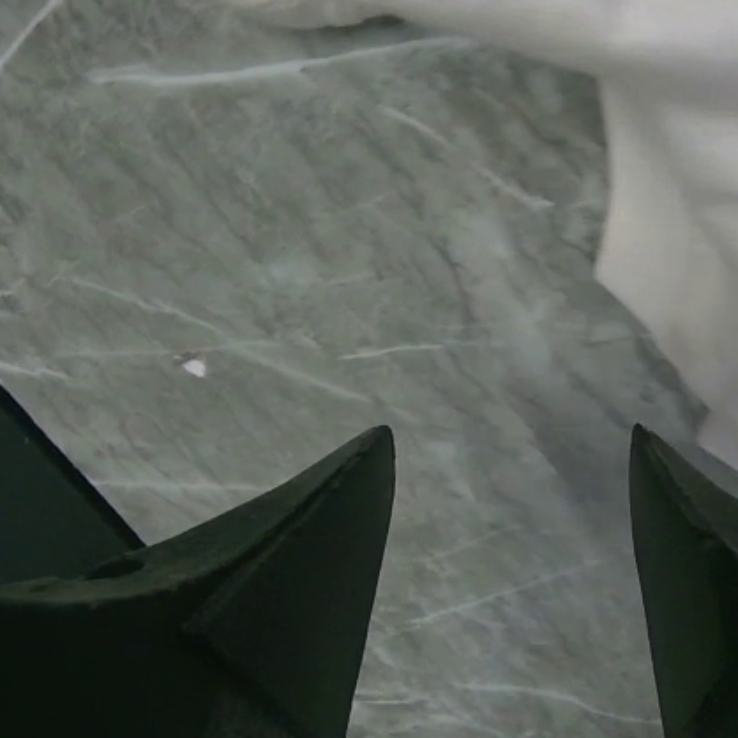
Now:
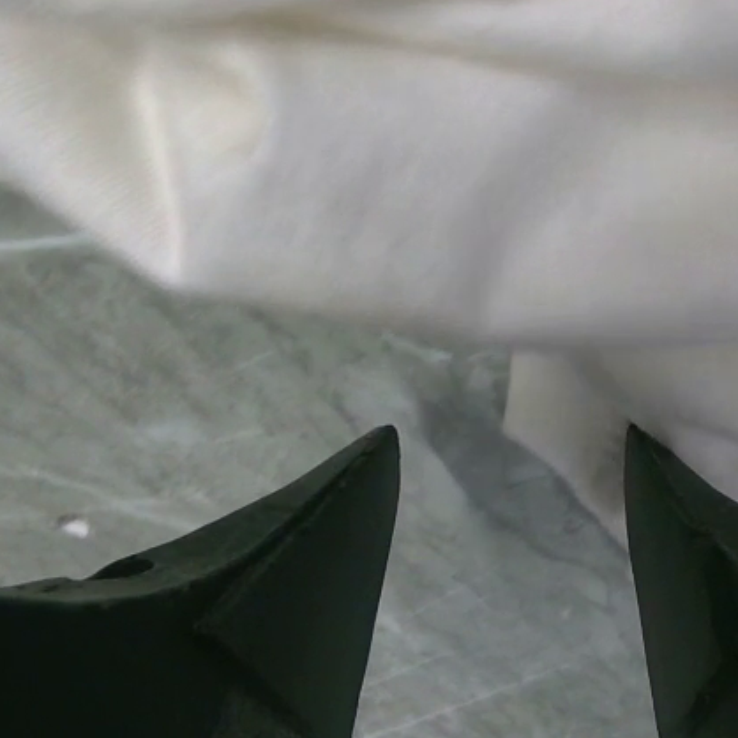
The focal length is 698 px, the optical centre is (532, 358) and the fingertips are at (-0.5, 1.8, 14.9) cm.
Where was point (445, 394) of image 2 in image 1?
[543, 242]
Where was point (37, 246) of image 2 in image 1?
[203, 81]
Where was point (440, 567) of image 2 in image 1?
[517, 430]
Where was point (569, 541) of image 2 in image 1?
[644, 409]
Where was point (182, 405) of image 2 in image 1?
[304, 244]
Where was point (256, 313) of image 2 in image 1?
[382, 153]
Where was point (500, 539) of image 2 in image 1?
[578, 402]
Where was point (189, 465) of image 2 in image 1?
[303, 306]
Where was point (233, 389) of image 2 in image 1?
[352, 229]
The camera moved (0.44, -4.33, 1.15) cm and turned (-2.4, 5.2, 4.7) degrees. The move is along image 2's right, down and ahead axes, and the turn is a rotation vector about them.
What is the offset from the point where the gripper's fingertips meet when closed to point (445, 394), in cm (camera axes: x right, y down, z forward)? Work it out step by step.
Match in image 1: (543, 242)
Lens distortion: small
Corrected for the turn = (543, 242) rotated by (2.4, -5.2, -4.7) degrees = (469, 213)
Disparity in y = 213 − 394 = -181 px
Pixels from centre = 213 − 358 = -145 px
Depth = (focal length × move down − pixels from centre × move ahead) / disparity = (698 × (-4.33) − (-145) × 1.15) / (-181) = (-3022.34 − (-166.75)) / (-181) = -2855.59 / (-181) = 15.8 cm
Right of the camera = (x − centre x) × depth / focal length = (445 − 532) × 15.8 / 698 = -2.0 cm
Down from the camera = (y − centre y) × depth / focal length = (394 − 358) × 15.8 / 698 = 0.8 cm
Offset = (right, down, depth) − fingertips = (-2.0, 0.8, 15.8) − (-0.5, 1.8, 14.9) = (-1.5, -1.0, 0.9) cm
Is that point where the fingertips would close? maybe
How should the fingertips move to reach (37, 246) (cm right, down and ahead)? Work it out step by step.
Match in image 1: (203, 81)
Lens distortion: small
Corrected for the turn = (203, 81) rotated by (2.4, -5.2, -4.7) degrees = (90, 64)
Disparity in y = 64 − 246 = -182 px
Pixels from centre = 64 − 358 = -294 px
Depth = (focal length × move down − pixels from centre × move ahead) / disparity = (698 × (-4.33) − (-294) × 1.15) / (-182) = (-3022.34 − (-338.1)) / (-182) = -2684.24 / (-182) = 14.7 cm
Right of the camera ≈ -10.6 cm
Down from the camera ≈ -2.4 cm
Offset = (right, down, depth) − fingertips = (-10.6, -2.4, 14.7) − (-0.5, 1.8, 14.9) = (-10.1, -4.2, -0.2) cm
Is that point where the fingertips would close? no
